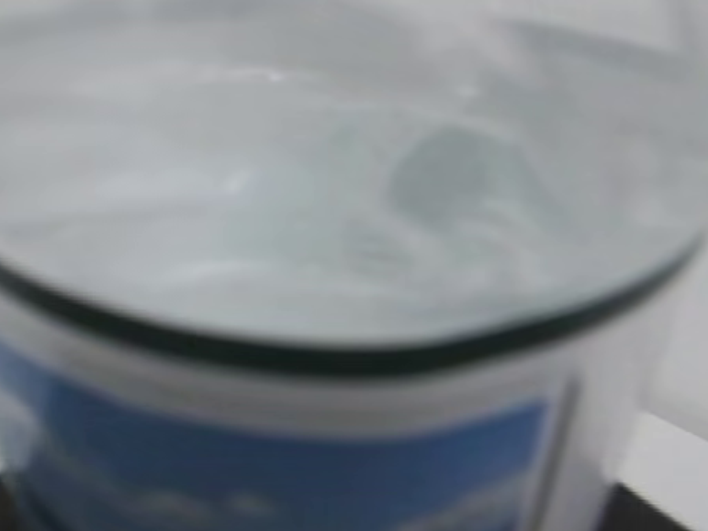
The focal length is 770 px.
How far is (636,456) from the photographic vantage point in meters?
0.415

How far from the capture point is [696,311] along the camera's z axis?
1.379ft

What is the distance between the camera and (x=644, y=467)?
1.341ft

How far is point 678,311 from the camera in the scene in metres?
0.424

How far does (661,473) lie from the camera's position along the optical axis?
407 mm
